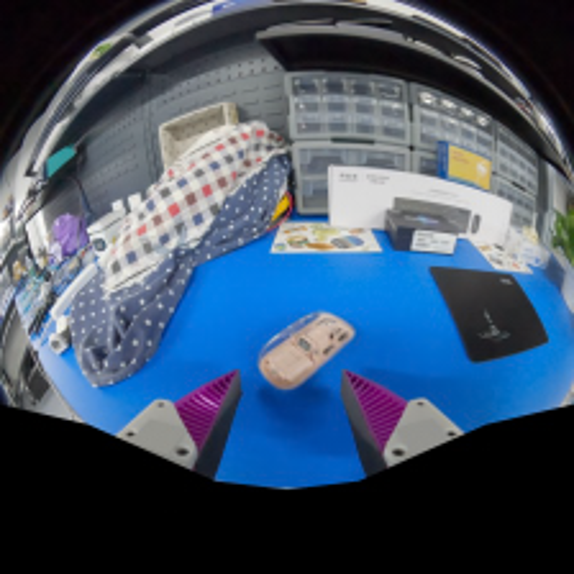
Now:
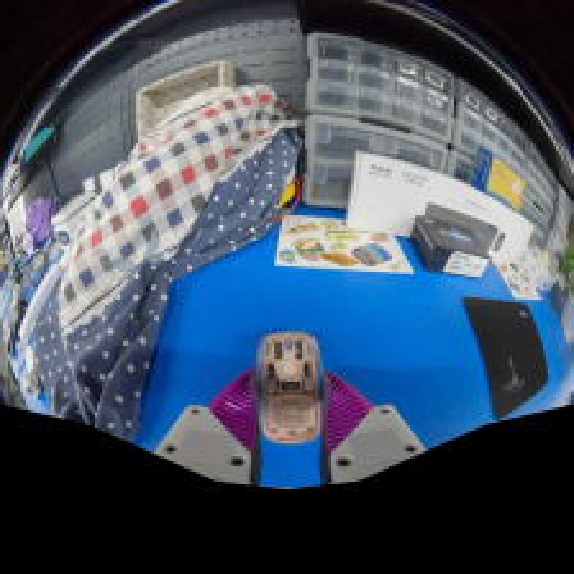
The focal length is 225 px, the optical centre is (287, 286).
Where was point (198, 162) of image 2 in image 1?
[213, 182]
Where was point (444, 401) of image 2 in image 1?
[403, 334]
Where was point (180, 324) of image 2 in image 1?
[199, 289]
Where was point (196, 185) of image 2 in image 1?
[212, 197]
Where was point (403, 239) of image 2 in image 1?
[378, 231]
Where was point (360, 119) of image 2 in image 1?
[331, 139]
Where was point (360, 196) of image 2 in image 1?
[335, 199]
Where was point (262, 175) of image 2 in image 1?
[260, 190]
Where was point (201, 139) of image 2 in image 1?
[214, 166]
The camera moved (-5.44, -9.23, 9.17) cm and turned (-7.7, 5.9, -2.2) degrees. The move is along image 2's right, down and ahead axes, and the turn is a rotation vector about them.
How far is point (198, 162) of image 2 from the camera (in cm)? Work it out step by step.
Same point in image 1: (213, 182)
Lens distortion: too large to triangulate
Depth ≈ 23.5 cm
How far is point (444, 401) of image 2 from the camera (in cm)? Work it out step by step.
Same point in image 1: (403, 334)
Lens distortion: too large to triangulate
Depth ≈ 16.8 cm
